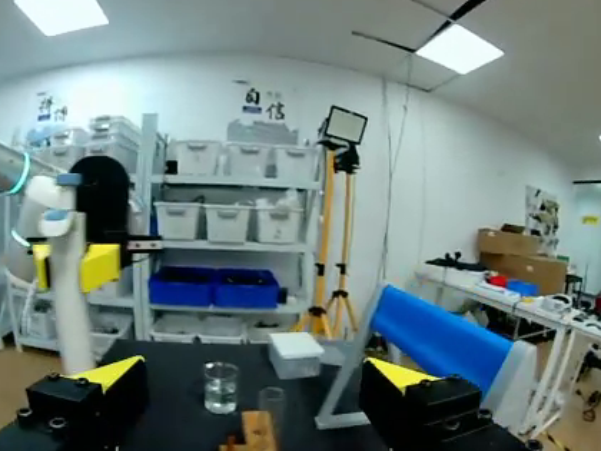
Question: Tell me which of point [379, 151] and point [198, 249] sits nearer to the lens.
Answer: point [198, 249]

Question: Is point [262, 176] located more distant from the camera compared to point [405, 268]?
Answer: no

Question: Ranking point [165, 13] and point [387, 92] by distance from the camera, which comes out farther?
Answer: point [387, 92]

Question: what is distance of point [372, 122] to the camera
Use meters. No need to be exact. Just the number.
Answer: 2.7

Question: What's the spatial distance between point [165, 13] and point [379, 151], in meters? No need to be exact. Just the number.
Answer: 2.2

